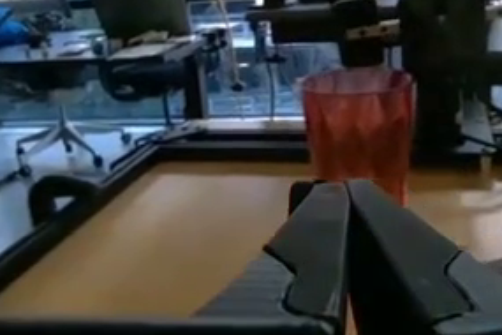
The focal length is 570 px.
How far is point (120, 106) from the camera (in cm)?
327.3
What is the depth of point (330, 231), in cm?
8.0
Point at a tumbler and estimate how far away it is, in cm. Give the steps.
Position in the image: (358, 129)
Edges: (307, 135), (411, 135)
Size in the image = 411 - 307 = 104 px
Physical size: about 8.4 cm
Distance = focal length * physical size / size in the image = 570 * 8.4 / 104 = 46.0 cm
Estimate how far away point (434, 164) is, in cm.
66.3
